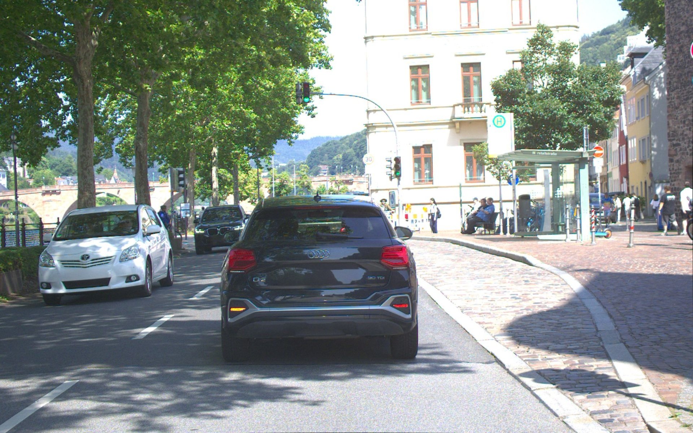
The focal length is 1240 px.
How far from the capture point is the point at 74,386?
1017 cm

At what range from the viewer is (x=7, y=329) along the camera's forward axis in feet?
53.7

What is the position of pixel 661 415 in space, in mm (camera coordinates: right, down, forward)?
(2057, 1313, 8013)

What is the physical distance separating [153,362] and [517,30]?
180 feet

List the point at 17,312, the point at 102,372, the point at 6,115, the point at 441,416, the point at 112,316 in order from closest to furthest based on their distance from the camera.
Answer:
the point at 441,416
the point at 102,372
the point at 112,316
the point at 17,312
the point at 6,115

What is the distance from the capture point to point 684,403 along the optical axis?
27.7ft

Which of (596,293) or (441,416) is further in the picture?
(596,293)

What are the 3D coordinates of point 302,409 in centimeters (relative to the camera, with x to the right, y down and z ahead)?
(-33, 153, 966)

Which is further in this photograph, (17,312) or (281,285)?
(17,312)

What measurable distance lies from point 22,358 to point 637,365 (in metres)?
6.23

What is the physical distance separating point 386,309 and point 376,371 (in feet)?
2.17

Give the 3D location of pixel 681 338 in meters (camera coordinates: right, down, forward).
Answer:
(3.19, 1.19, 11.72)

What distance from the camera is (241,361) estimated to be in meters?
10.7

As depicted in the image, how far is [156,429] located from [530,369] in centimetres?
375

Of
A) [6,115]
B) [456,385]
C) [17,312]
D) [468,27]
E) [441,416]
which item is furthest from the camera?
[468,27]

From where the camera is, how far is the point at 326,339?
10.4 m

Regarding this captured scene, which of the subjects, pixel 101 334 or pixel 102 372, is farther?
pixel 101 334

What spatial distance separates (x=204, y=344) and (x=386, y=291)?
303 cm

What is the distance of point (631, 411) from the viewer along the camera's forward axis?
831cm

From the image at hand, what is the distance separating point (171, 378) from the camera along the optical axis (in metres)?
10.4

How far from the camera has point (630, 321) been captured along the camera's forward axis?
13.5m

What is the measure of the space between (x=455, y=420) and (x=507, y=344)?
13.6 feet

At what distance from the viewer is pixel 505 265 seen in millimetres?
24082
